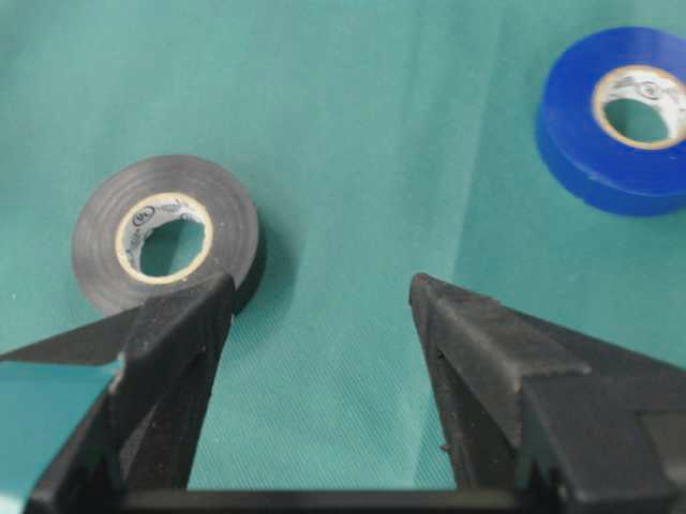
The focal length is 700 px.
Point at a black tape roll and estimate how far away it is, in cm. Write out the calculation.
Pixel: (155, 192)
Opposite edges: (73, 237), (258, 229)
Span in pixels = sqrt((258 - 73)**2 + (237 - 229)**2) = 185 px
Physical span ~ 7.0 cm
Depth = focal length * physical span / span in pixels = 700 * 7.0 / 185 = 26.5 cm
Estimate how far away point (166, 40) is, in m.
0.314
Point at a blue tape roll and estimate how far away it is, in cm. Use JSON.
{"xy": [623, 176], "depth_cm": 25.2}
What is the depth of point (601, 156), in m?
0.255
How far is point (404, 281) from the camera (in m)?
0.263
